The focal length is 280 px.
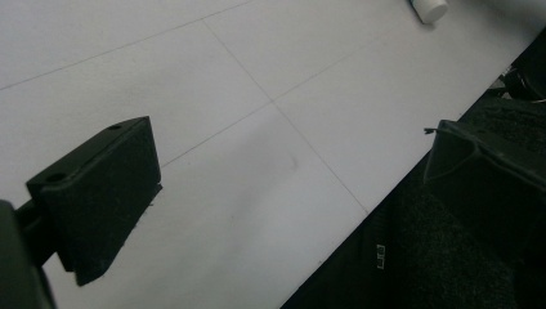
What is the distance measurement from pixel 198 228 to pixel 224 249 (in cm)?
1.9

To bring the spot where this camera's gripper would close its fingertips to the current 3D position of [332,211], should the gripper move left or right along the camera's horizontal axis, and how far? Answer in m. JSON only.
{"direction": "right", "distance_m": 0.036}

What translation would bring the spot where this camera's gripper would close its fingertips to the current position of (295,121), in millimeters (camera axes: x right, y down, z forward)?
(12, -20, 102)

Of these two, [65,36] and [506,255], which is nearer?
[506,255]

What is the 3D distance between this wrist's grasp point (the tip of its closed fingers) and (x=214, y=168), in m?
0.085

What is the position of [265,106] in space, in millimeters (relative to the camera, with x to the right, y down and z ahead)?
(-5, -36, 209)

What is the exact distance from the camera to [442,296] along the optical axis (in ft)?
0.572

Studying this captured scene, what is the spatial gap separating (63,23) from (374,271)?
0.275 metres

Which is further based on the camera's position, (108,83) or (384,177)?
(384,177)

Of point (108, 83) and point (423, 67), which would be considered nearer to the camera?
point (108, 83)

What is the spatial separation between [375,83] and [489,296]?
0.175 meters

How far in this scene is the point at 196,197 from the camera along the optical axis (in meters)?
0.169

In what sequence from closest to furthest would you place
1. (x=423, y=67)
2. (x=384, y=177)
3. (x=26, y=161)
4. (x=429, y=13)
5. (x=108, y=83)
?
1. (x=26, y=161)
2. (x=108, y=83)
3. (x=384, y=177)
4. (x=423, y=67)
5. (x=429, y=13)

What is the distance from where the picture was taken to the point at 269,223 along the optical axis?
0.175 meters

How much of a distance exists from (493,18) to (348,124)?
295mm

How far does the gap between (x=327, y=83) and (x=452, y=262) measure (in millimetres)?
158

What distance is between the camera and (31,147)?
15.6 cm

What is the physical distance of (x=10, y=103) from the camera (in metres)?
0.163

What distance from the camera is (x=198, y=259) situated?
0.156m

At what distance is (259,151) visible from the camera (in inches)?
7.59

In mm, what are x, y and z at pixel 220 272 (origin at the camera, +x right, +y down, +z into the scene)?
(-29, 66, 156)

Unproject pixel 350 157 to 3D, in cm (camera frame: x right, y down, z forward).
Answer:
(5.9, 0.2, 21.1)

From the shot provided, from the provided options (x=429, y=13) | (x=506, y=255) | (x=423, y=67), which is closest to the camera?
(x=506, y=255)

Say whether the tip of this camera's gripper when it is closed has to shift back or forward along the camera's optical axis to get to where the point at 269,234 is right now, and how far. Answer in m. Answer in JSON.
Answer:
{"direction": "forward", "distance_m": 0.064}

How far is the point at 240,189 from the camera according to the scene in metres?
0.178

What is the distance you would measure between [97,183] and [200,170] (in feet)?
0.370

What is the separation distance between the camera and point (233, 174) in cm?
18.1
